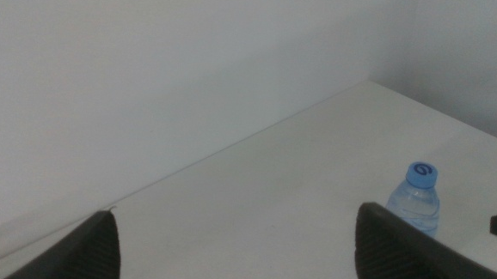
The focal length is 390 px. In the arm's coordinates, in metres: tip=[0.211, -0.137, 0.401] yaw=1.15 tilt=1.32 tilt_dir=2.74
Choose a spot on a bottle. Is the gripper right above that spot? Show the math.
Bottle: pixel (413, 203)
Going straight down, the gripper lands: below the picture
Error right in the picture ≈ 0.193 m
Error up in the picture ≈ 0.237 m
Picture right, in the arm's axes = (cos(yaw), sin(yaw)) = (cos(1.15), sin(1.15)) = (0.408, 0.913)
Picture up, in the arm's axes = (-sin(yaw), cos(yaw)) = (-0.913, 0.408)
Move = error right × picture right + error up × picture up = 0.193 × (0.408, 0.913) + 0.237 × (-0.913, 0.408) = (-0.138, 0.273) m
New position = tip + move = (0.211, -0.137) + (-0.138, 0.273) = (0.073, 0.136) m
Distance to move = √((-0.138)² + 0.273²) = 0.306 m
Lined up (within 0.02 m)? 0.306 ≥ 0.02, so no
